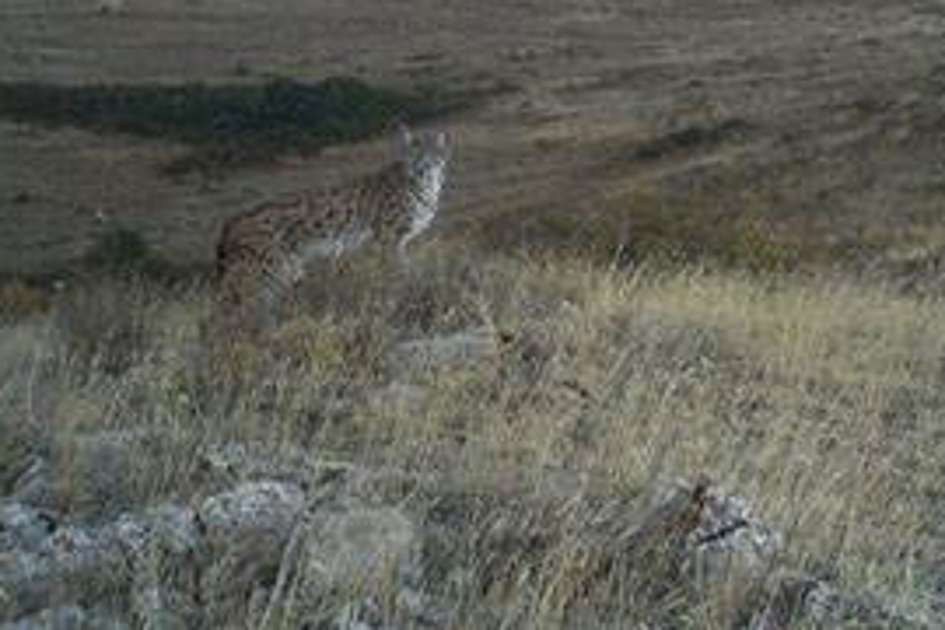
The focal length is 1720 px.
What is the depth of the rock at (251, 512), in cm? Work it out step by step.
Edge pixels: (194, 515), (308, 500)
Real size ≈ 39.8 cm
Apparent size = √((308 - 194)² + (515 - 500)²) = 115 px
Distance from the camera = focal length · real size / apparent size = 1720 · 39.8 / 115 = 595.3 cm
